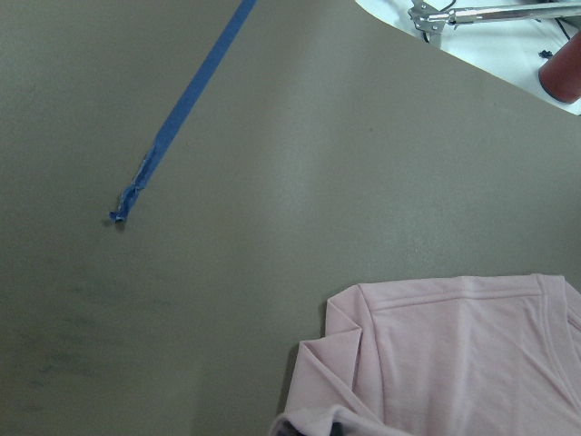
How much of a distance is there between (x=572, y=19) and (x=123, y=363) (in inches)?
29.01

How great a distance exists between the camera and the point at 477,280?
271mm

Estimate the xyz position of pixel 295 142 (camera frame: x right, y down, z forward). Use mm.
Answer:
(3, -52, 280)

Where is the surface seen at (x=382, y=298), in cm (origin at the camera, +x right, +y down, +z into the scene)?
(5.4, 4.6, 24.8)

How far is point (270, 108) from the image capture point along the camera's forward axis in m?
0.286

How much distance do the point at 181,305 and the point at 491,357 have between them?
7.18 inches

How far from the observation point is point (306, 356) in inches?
8.74

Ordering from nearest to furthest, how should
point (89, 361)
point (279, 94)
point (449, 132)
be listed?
point (89, 361) < point (279, 94) < point (449, 132)

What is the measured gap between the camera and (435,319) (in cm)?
25.1

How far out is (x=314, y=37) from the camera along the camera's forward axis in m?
0.326

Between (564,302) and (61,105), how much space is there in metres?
0.342

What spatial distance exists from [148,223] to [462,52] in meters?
0.471

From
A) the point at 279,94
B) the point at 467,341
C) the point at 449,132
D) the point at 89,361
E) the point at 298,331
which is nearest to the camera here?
the point at 89,361

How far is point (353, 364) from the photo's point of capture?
22.6 centimetres

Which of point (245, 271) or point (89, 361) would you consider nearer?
point (89, 361)

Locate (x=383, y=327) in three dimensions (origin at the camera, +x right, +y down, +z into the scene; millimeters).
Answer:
(53, 61, 240)

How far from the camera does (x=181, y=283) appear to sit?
0.222 m

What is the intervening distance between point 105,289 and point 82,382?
44 mm

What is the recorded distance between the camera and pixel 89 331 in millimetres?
202

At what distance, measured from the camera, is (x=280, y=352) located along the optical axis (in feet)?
0.722

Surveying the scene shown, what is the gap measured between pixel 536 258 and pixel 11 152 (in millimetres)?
333

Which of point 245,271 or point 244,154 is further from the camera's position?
point 244,154

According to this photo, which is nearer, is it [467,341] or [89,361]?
[89,361]
